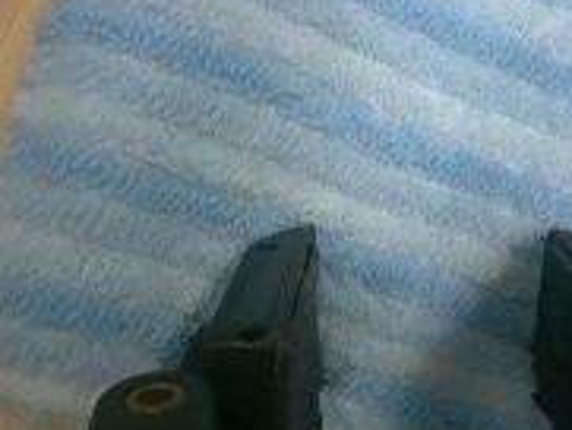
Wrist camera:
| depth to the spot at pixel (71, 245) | 99 mm |
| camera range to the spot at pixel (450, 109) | 103 mm |
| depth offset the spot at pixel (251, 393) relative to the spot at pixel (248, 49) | -28 mm |
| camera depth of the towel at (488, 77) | 104 mm |
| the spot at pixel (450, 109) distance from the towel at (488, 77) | 8 mm |
